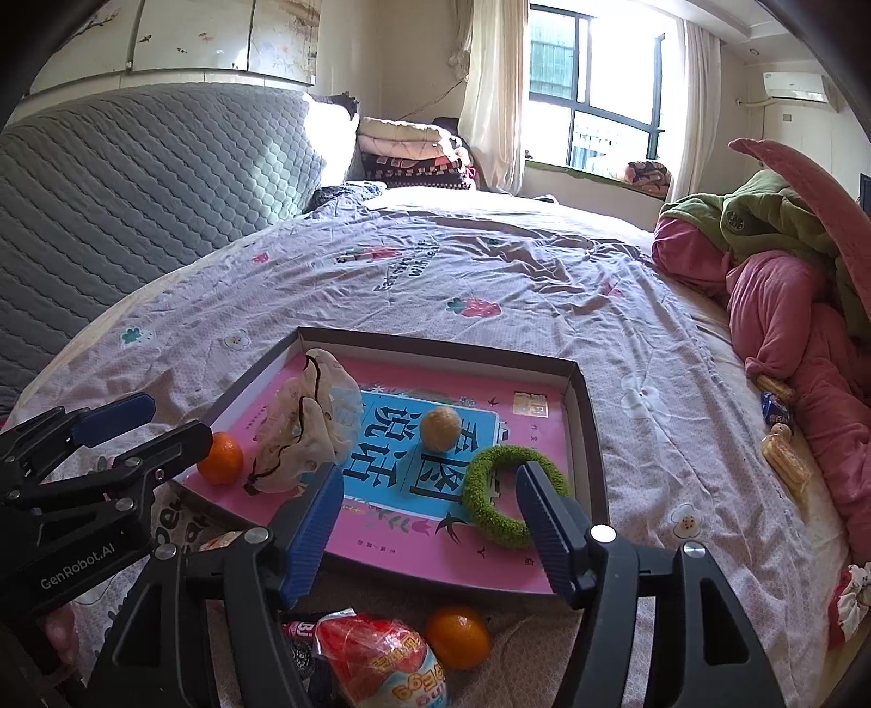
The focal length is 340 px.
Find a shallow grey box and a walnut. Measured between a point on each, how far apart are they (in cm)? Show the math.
Shallow grey box: pixel (591, 436), depth ~ 23.0 cm
Walnut: pixel (441, 429), depth ~ 23.5 cm
Difference in the image plane ~ 11.4 cm
Depth difference = 23.5 - 23.0 = 0.5 cm
Total distance = sqrt(difference in the image plane**2 + depth difference**2) = sqrt(11.4**2 + 0.5**2) = 11.4 cm
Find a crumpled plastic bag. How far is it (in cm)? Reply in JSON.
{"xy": [308, 431], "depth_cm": 20.3}
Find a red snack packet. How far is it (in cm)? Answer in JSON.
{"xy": [381, 659], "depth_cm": 10.0}
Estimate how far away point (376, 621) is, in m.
0.123
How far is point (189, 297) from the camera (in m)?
0.471
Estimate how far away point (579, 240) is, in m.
0.749
